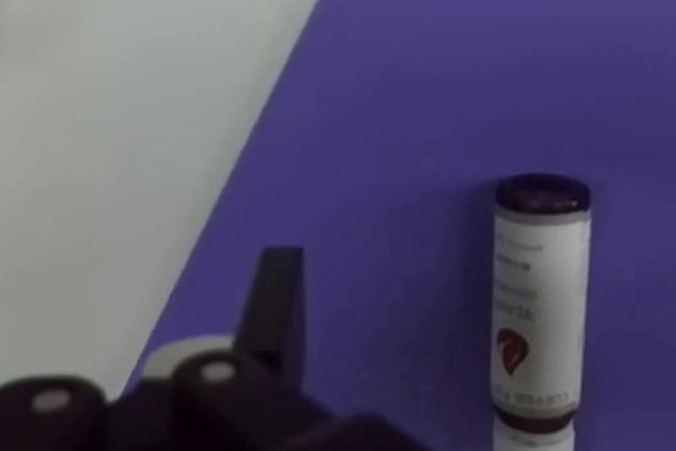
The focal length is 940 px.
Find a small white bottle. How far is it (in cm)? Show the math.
Pixel: (541, 317)
Edge pixels: (492, 324), (585, 329)
Size in the image = √((585 - 492)² + (329 - 324)²) = 93 px
True size ≈ 2.4 cm
Distance = focal length · true size / size in the image = 940 · 2.4 / 93 = 24.3 cm
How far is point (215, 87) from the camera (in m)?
0.252
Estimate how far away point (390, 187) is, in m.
0.254
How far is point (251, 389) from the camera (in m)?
0.112
